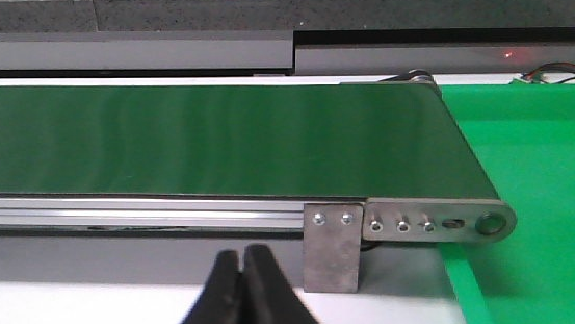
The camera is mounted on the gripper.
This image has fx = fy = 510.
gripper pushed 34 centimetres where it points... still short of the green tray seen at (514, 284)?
no
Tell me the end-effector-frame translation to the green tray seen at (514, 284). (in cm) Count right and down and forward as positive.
16.4, 11.9, 17.1
